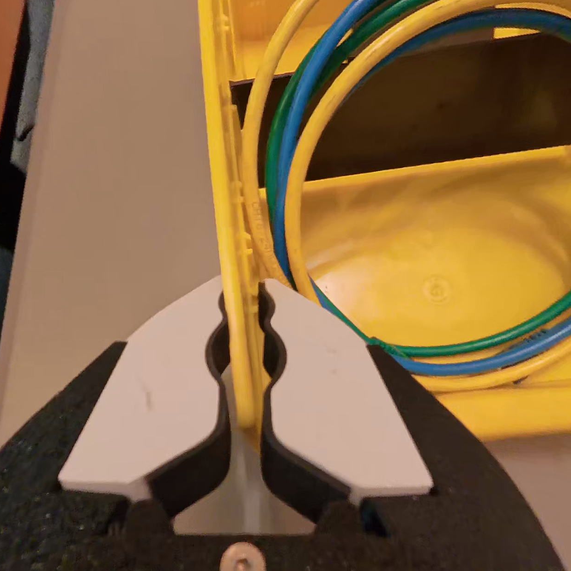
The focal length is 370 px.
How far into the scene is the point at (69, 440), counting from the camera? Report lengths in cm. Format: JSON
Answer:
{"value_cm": 6.4}
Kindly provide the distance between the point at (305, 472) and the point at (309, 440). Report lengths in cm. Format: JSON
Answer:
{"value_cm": 0.6}
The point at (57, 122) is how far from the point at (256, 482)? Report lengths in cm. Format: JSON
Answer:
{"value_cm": 27.6}
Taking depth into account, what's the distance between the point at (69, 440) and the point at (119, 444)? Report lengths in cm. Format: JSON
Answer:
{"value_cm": 1.0}
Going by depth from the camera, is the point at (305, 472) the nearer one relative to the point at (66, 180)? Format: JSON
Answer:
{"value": true}
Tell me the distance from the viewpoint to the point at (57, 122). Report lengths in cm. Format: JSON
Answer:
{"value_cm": 26.0}
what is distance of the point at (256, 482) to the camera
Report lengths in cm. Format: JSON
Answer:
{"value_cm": 18.1}
